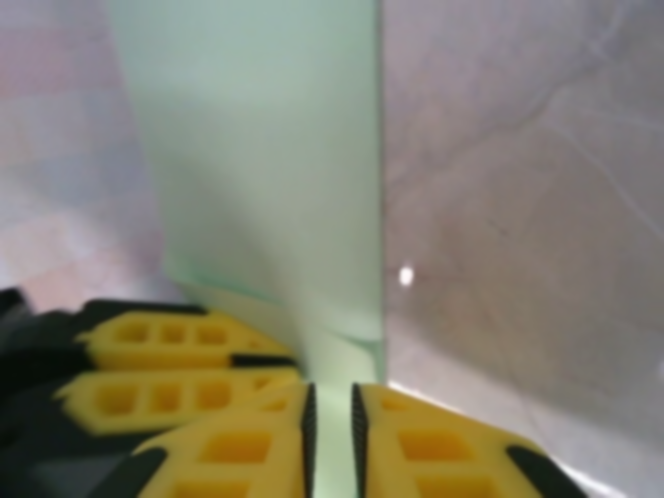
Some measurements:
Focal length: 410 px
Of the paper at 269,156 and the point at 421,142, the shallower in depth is the point at 421,142.
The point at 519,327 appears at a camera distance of 85 mm.
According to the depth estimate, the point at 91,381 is 104 mm from the camera.
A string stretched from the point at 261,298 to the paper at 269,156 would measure 49 mm.
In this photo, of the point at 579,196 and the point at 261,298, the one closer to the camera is the point at 579,196.
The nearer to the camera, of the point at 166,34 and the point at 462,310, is the point at 462,310.
